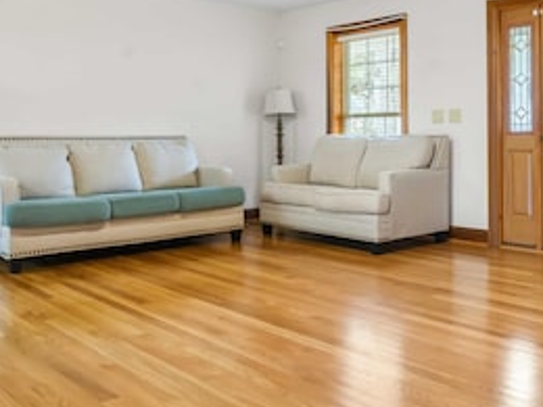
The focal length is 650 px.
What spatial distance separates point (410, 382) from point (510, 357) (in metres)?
0.52

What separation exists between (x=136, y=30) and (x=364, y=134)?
2396 mm

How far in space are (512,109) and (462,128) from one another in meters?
0.44

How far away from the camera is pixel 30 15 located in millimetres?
5143

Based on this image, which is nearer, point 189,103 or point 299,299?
point 299,299

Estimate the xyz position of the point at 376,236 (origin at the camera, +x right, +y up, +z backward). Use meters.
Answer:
(0.78, -0.23, -4.85)

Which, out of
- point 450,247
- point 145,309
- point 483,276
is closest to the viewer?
point 145,309

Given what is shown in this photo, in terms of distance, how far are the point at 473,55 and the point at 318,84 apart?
70.5 inches

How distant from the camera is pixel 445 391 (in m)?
2.34

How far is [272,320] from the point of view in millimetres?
3210

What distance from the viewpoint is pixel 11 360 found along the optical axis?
8.71ft

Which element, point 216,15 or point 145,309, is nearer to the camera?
point 145,309

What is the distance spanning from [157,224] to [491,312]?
2581mm

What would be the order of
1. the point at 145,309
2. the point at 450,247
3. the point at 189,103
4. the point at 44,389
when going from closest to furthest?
the point at 44,389, the point at 145,309, the point at 450,247, the point at 189,103

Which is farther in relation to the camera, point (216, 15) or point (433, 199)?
point (216, 15)

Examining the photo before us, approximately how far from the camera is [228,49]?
652 cm

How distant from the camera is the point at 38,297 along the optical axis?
367 cm

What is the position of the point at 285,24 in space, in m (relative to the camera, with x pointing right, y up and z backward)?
(0.15, 1.98, -6.89)

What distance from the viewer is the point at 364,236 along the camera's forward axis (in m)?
4.92

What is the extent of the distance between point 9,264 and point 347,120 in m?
3.57

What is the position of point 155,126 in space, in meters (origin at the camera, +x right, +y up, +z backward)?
(-1.09, 0.74, -6.03)

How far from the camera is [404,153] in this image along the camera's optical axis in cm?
544

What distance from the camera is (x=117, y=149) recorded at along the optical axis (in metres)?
5.34
